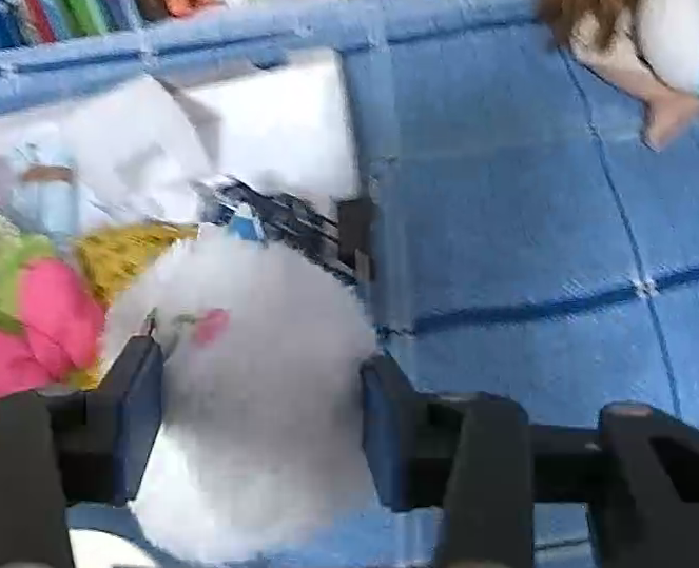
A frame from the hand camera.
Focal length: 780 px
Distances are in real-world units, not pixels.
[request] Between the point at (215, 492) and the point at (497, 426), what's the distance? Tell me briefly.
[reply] Somewhere around 63 millimetres.
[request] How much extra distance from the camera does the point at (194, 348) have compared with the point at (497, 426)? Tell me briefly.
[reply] Just about 46 millimetres.
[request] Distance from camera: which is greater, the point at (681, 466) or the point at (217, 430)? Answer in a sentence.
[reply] The point at (217, 430) is further.
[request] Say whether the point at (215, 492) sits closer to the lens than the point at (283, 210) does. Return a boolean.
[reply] true
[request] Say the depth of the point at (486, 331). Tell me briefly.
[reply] Close to 333 millimetres.
